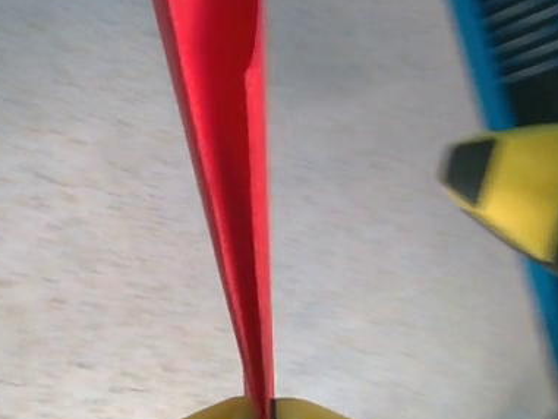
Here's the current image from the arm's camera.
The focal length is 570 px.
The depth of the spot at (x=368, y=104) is 49 centimetres.
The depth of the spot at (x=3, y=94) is 28 centimetres.
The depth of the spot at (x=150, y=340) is 30 centimetres.
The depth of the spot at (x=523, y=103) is 68 centimetres.
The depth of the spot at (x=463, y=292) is 53 centimetres.
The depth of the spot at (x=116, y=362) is 29 centimetres.
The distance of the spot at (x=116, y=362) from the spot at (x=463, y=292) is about 35 centimetres.
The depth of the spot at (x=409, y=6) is 57 centimetres.
